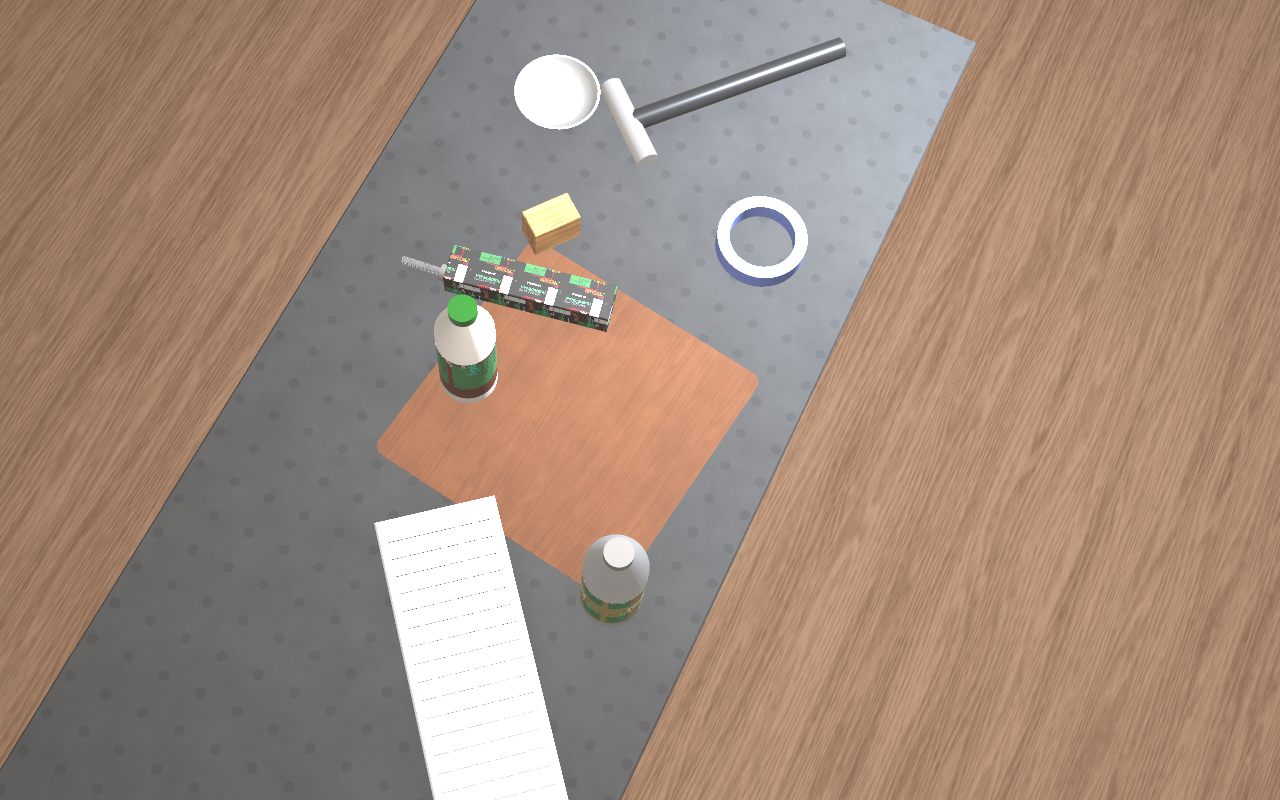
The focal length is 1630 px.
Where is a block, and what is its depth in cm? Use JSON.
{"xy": [551, 223], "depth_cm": 181.9}
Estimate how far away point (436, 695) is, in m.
1.657
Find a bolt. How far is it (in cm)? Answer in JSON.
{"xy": [425, 267], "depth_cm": 182.9}
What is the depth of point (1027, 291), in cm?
279.0
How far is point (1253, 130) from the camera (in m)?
2.933
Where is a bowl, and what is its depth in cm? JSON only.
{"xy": [557, 91], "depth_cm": 193.1}
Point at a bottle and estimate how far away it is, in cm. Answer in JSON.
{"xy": [466, 350], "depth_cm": 166.1}
